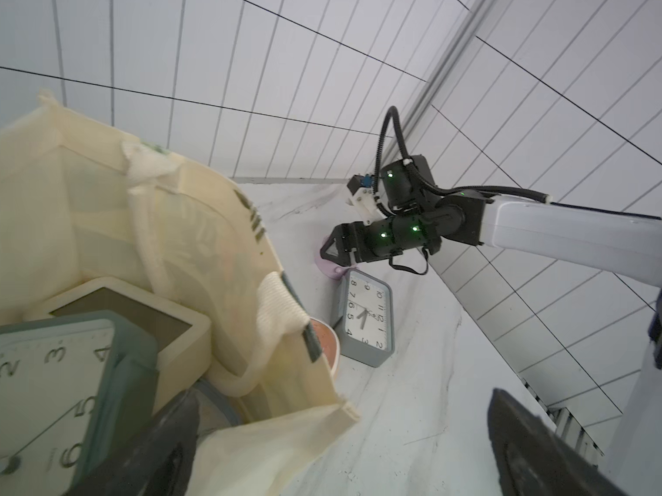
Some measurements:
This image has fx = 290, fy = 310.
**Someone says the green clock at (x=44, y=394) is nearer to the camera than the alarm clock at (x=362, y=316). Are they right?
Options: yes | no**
yes

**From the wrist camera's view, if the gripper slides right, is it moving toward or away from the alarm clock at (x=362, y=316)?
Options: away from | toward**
toward

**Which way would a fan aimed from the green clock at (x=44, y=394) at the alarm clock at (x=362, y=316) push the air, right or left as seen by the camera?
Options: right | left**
right

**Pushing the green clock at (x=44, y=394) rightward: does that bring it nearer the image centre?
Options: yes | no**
yes

